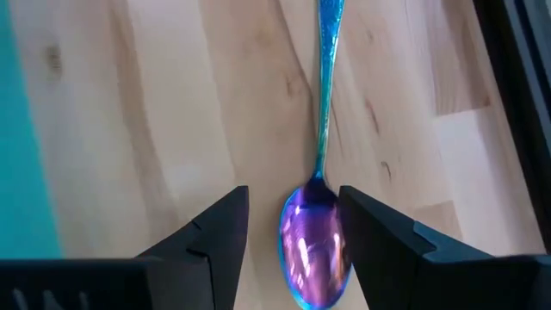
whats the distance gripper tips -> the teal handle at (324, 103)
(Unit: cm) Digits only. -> 9
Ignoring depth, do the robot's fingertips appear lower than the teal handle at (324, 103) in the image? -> yes
